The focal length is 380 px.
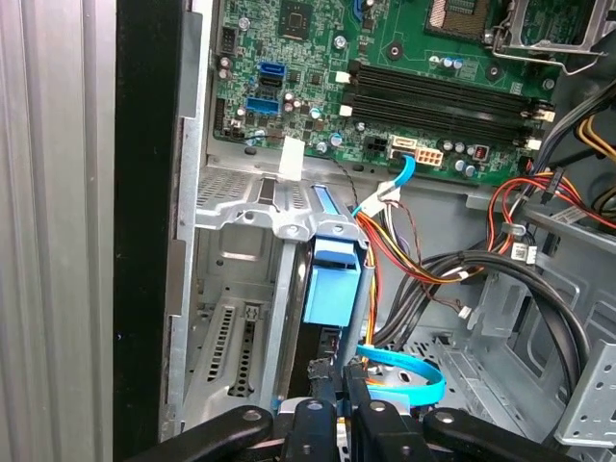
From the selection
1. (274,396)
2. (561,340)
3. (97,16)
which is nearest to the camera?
(274,396)

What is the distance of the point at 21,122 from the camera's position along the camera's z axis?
28.0cm

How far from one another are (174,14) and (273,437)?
0.419 feet

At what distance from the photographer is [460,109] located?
27.7 centimetres

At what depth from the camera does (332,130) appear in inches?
11.01

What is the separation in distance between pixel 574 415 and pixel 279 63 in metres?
0.271

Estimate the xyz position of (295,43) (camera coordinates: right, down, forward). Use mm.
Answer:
(-8, -132, 261)

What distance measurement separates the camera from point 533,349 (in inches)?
12.94

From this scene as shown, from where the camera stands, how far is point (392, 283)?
0.335m

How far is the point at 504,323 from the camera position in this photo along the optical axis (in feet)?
0.959

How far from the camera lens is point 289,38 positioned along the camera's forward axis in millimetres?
259

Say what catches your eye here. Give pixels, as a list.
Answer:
- curved blue cable (435,389)

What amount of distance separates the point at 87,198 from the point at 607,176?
0.429 m

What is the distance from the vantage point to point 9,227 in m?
0.304

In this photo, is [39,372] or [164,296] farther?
[39,372]

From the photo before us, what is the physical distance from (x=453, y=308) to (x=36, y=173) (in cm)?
36.6

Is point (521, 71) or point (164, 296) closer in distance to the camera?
point (164, 296)

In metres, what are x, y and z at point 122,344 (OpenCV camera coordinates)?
(-0.072, 0.042, 0.147)
